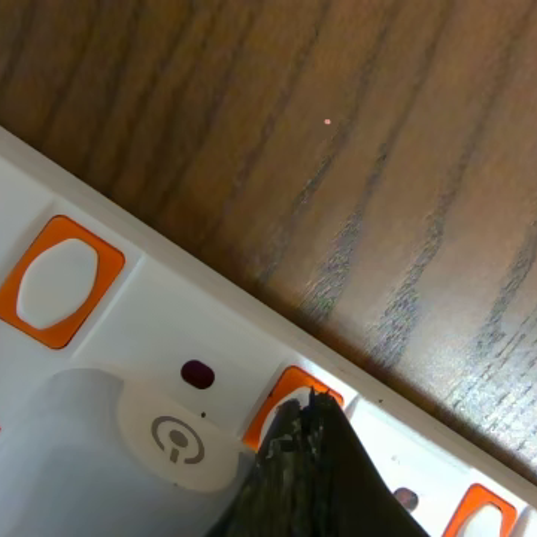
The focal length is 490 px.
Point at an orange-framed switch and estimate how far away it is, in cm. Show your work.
Pixel: (60, 230)
Edges: (23, 331), (92, 234)
Apparent span = √((92 - 23)² + (331 - 234)²) = 119 px
Real span ≈ 2.2 cm
Depth = focal length × real span / apparent span = 490 × 2.2 / 119 = 9.1 cm
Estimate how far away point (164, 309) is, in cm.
9.7
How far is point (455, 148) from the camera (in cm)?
11.3
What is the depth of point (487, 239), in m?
0.120
